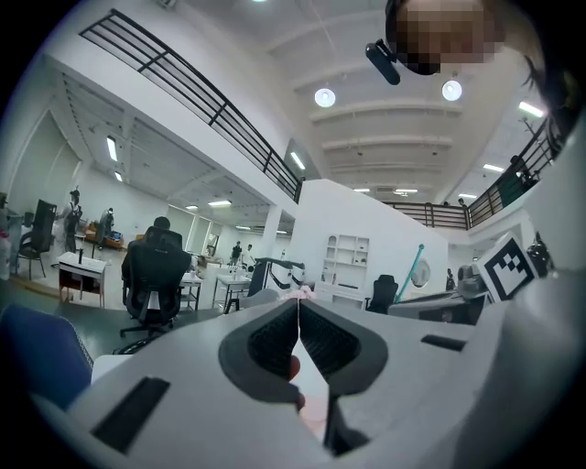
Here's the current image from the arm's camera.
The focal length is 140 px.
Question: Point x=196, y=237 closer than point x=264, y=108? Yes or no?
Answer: No.

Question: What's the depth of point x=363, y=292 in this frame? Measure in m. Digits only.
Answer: 2.37

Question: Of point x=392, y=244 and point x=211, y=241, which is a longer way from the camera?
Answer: point x=211, y=241

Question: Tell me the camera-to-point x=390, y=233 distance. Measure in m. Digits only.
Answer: 2.66

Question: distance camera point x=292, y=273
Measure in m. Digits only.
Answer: 2.68

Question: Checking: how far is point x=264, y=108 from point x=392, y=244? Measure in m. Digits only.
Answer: 4.34

